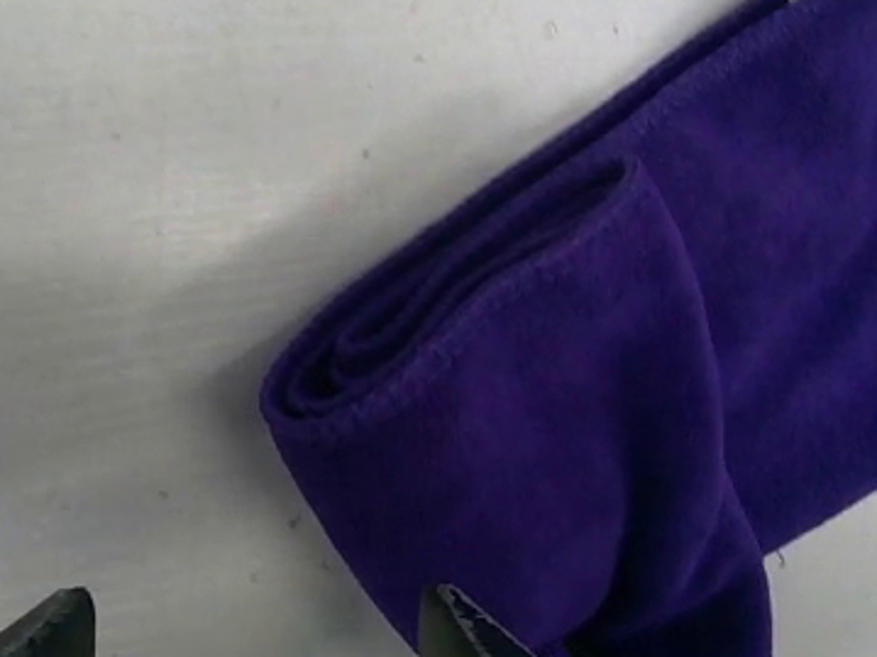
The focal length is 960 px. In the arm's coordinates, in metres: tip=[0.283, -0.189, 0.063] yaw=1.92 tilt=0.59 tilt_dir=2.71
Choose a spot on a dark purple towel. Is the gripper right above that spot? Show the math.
Dark purple towel: pixel (748, 291)
Going straight down, the gripper lands at: (156, 463)
Offset right in the picture ≈ 0.146 m
Offset up in the picture ≈ 0.023 m
Picture right, in the arm's axes = (cos(yaw), sin(yaw)) = (cos(1.92), sin(1.92)) = (-0.342, 0.940)
Picture up, in the arm's axes = (-sin(yaw), cos(yaw)) = (-0.940, -0.342)
Move = offset right × picture right + offset up × picture up = 0.146 × (-0.342, 0.940) + 0.023 × (-0.940, -0.342) = (-0.072, 0.129) m
Target = tip + move = (0.283, -0.189) + (-0.072, 0.129) = (0.211, -0.060) m
Distance to move = √((-0.072)² + 0.129²) = 0.148 m
Lined up (within 0.02 m)? 0.148 ≥ 0.02, so no
